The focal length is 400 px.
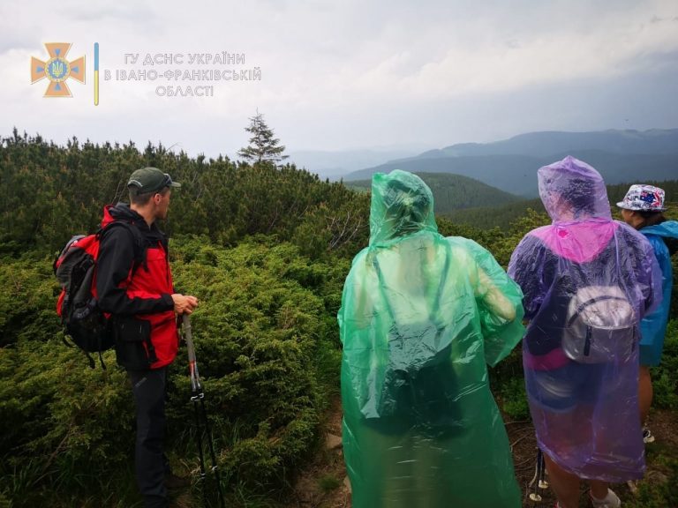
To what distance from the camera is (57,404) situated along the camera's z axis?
2.38m

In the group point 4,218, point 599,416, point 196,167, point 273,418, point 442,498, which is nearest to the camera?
point 442,498

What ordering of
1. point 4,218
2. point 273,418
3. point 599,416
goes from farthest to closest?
point 4,218
point 273,418
point 599,416

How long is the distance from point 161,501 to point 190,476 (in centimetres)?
30

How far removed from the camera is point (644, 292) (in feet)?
7.32

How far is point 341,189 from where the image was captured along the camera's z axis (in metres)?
8.98

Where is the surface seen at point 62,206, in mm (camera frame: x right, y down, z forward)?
(-3584, -612, 5137)

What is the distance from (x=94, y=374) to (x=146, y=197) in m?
1.22

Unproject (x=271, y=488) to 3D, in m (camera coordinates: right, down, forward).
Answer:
(-0.46, 1.61, 2.73)

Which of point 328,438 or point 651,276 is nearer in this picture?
point 651,276

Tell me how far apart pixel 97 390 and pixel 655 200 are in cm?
393

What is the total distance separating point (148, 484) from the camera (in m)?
2.28

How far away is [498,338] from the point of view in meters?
1.93

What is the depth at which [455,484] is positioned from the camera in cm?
173

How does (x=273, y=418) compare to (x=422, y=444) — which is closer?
(x=422, y=444)

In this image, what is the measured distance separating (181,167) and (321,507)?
8354 mm

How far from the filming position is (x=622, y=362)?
2055 mm

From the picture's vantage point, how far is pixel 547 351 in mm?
2170

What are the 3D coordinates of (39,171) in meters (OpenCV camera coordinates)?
(-5.23, -1.44, 6.93)

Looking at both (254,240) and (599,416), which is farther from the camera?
(254,240)

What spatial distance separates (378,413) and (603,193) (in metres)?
1.76

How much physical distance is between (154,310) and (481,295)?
171 cm

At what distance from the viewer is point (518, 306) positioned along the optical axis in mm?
1877
